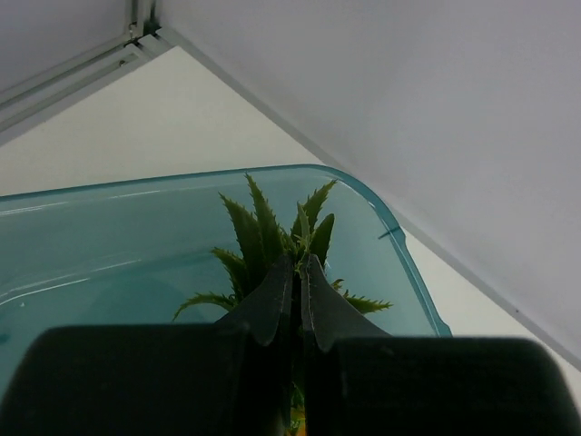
Query: How far off is pixel column 432, row 77 from whoever took this picture (inches)? Reply in plain English.
Result: Along the camera's viewing axis, pixel column 432, row 77 is 12.9 inches out.
Query: depth check: pixel column 436, row 136 vs pixel column 162, row 312, which is farther
Reply in plain English.
Result: Out of pixel column 436, row 136 and pixel column 162, row 312, the one further from the camera is pixel column 436, row 136.
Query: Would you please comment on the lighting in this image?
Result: The lighting is rather dim, and the dark parts in the foreground show little detail.
Query: How do pixel column 286, row 53 and pixel column 61, row 309 compare, which is closer to the camera? Reply in plain English.
Result: Comparing pixel column 286, row 53 with pixel column 61, row 309, the nearer to the camera is pixel column 61, row 309.
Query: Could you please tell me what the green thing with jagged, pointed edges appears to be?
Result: It appears to be a cluster of spiky leaves, like the crown of a pineapple.
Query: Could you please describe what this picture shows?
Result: A dark two-fingered gripper is positioned over a spiky green leafy object in a translucent teal container, which sits on a pale surface beside a plain grey wall or panel.
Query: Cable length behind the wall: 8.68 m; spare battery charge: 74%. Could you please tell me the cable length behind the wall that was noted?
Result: The noted cable length behind the wall is 8.68 m.
Query: What's the depth to the teal tray at column 135, row 246 (inches)? Reply in plain English.
Result: The image puts the teal tray at column 135, row 246 at a depth of 11.1 inches.
